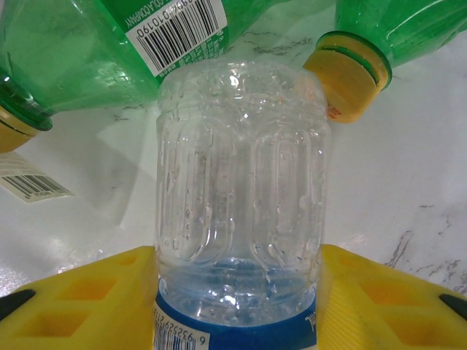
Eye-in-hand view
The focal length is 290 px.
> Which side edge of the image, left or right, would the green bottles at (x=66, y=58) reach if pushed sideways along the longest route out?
right
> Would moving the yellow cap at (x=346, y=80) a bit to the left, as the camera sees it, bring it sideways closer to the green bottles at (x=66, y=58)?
yes
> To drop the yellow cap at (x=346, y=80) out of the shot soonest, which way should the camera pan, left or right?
left
